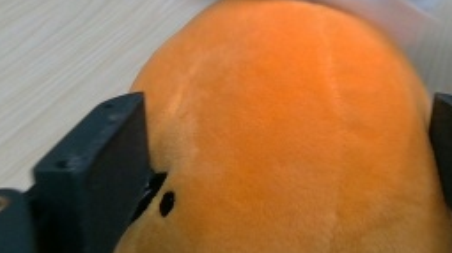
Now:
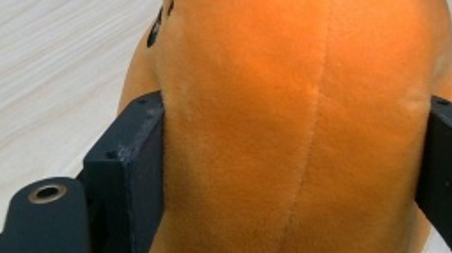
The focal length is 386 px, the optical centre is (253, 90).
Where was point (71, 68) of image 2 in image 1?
[77, 86]
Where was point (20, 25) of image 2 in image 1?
[28, 50]
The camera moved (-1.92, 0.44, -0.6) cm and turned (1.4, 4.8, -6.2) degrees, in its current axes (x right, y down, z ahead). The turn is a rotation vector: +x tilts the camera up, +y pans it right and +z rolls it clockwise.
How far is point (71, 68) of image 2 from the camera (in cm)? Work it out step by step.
Same point in image 1: (77, 86)
Lens distortion: small
Without the rotation = (77, 86) rotated by (-1.4, -4.8, 6.2) degrees = (37, 74)
Shift in x = 37 − 71 = -34 px
Pixels from centre = 37 − 253 = -216 px
Depth = (focal length × move right − pixels from centre × move ahead) / shift = (386 × (-1.92) − (-216) × (-0.6)) / (-34) = (-741.12 − 129.6) / (-34) = -870.72 / (-34) = 25.6 cm
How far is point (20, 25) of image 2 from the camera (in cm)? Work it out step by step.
Same point in image 1: (28, 50)
Lens distortion: small
Without the rotation = (28, 50) rotated by (-1.4, -4.8, 6.2) degrees = (-11, 31)
Shift in x = -11 − 20 = -31 px
Pixels from centre = -11 − 253 = -264 px
Depth = (focal length × move right − pixels from centre × move ahead) / shift = (386 × (-1.92) − (-264) × (-0.6)) / (-31) = (-741.12 − 158.4) / (-31) = -899.52 / (-31) = 29.0 cm
